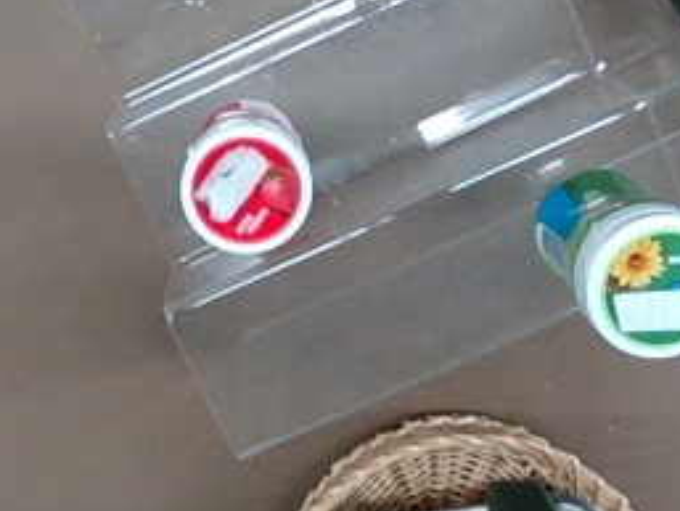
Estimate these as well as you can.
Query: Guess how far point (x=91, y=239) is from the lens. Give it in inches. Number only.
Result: 23.2
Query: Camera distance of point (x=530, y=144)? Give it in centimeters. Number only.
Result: 56.6
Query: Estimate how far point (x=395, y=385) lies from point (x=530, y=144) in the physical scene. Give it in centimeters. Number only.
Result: 14.8
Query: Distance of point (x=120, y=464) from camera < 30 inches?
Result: Yep
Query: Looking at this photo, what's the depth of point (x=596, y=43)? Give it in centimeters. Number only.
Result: 57.0
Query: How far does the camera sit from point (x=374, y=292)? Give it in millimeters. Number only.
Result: 576
